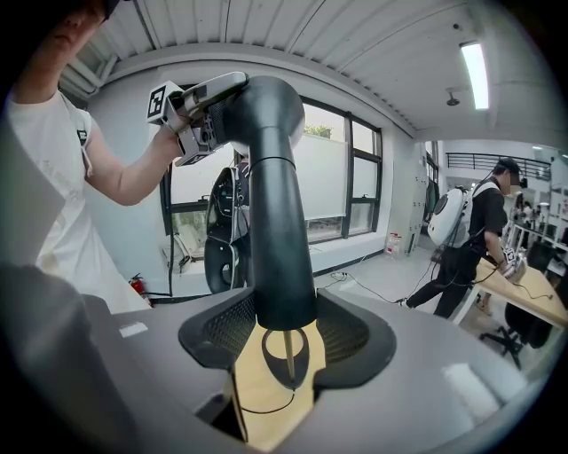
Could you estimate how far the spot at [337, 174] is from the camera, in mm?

Maybe 2001 millimetres.

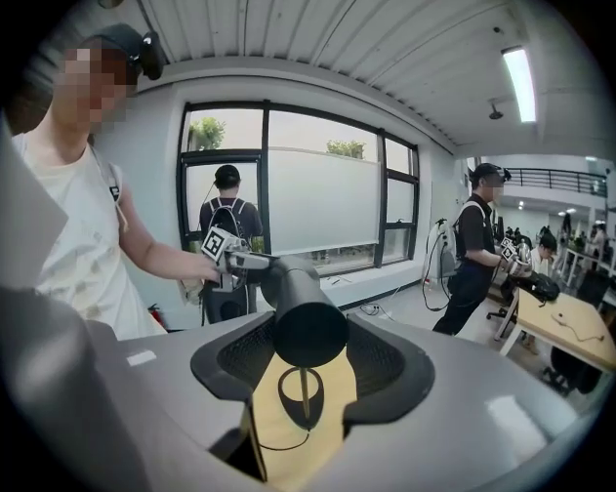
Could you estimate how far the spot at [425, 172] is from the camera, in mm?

Maybe 1996 millimetres.

